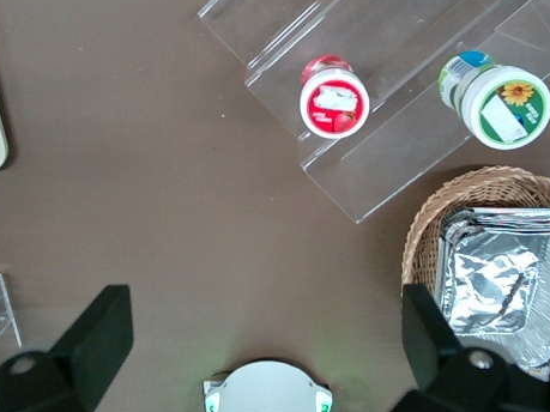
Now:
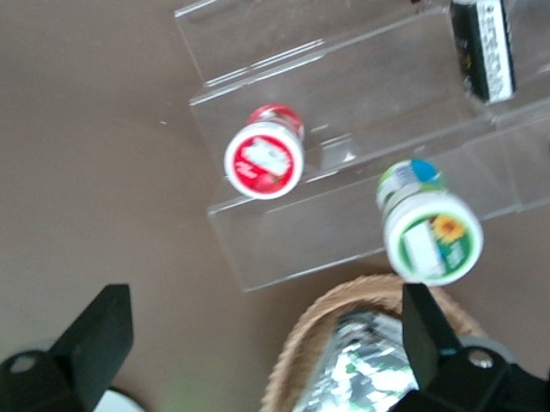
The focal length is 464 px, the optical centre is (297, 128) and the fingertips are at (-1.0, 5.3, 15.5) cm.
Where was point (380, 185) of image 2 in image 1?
[441, 85]
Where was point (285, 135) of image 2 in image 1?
[344, 75]
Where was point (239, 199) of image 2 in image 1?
[325, 145]
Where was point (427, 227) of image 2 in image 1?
[500, 98]
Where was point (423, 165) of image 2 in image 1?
[471, 54]
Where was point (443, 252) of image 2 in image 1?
[521, 113]
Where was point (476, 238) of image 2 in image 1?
[544, 93]
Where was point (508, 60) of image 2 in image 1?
out of view
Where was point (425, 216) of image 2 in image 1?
[494, 89]
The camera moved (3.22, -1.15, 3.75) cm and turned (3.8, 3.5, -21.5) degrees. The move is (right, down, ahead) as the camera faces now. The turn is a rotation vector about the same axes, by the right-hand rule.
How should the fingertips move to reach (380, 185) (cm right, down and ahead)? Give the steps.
Match in image 1: (441, 85)
Lens distortion: small
With the camera's turn undone = (441, 85) rotated by (-3.8, -3.5, 21.5) degrees = (411, 165)
Disparity in x = 411 - 380 = 31 px
Pixels from centre = 411 - 297 = 114 px
Depth = (focal length × move right - pixels from centre × move ahead) / disparity = (464 × 3.22 - 114 × 3.75) / 31 = (1494.08 - 427.5) / 31 = 1066.58 / 31 = 34.4 cm
Right of the camera = (x - centre x) × depth / focal length = (380 - 297) × 34.4 / 464 = 6.2 cm
Down from the camera = (y - centre y) × depth / focal length = (185 - 128) × 34.4 / 464 = 4.2 cm
From the fingertips = (right, down, depth) - fingertips = (6.2, 4.2, 34.4) - (-1.0, 5.3, 15.5) = (7.2, -1.1, 18.9) cm
Between the fingers? no
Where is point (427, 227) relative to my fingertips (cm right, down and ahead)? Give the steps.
Match in image 1: (500, 98)
Lens distortion: small
With the camera's turn undone = (500, 98) rotated by (-3.8, -3.5, 21.5) degrees = (460, 198)
Disparity in x = 460 - 427 = 33 px
Pixels from centre = 460 - 297 = 163 px
Depth = (focal length × move right - pixels from centre × move ahead) / disparity = (464 × 3.22 - 163 × 3.75) / 33 = (1494.08 - 611.25) / 33 = 882.83 / 33 = 26.8 cm
Right of the camera = (x - centre x) × depth / focal length = (427 - 297) × 26.8 / 464 = 7.5 cm
Down from the camera = (y - centre y) × depth / focal length = (227 - 128) × 26.8 / 464 = 5.7 cm
From the fingertips = (right, down, depth) - fingertips = (7.5, 5.7, 26.8) - (-1.0, 5.3, 15.5) = (8.5, 0.4, 11.3) cm
Between the fingers? no
